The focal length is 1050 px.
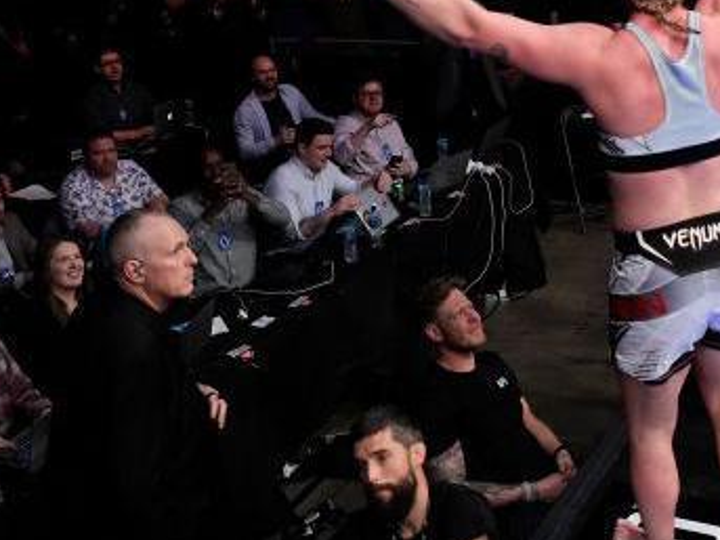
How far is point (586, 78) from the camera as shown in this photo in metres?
2.70

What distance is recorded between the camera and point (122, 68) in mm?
8660

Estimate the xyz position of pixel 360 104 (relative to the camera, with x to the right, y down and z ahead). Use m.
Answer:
(0.02, -1.29, 8.16)

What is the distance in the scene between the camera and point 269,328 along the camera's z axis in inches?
227

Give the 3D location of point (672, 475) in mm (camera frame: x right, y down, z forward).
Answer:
(943, 620, 3110)

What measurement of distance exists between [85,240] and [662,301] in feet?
15.8

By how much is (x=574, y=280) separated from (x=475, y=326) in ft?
11.9

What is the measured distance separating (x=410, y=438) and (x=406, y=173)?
425 centimetres

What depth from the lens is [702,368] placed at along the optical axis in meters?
3.09

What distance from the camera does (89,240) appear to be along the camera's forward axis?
6953mm

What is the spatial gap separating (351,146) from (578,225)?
243 cm

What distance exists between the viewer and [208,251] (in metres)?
6.96

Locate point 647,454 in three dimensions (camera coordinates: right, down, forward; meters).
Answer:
(0.85, 0.55, 3.07)

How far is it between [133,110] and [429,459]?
4691 millimetres

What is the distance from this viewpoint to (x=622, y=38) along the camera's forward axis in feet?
8.73

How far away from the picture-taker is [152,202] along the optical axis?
7386 mm

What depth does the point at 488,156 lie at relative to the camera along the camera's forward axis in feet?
26.6
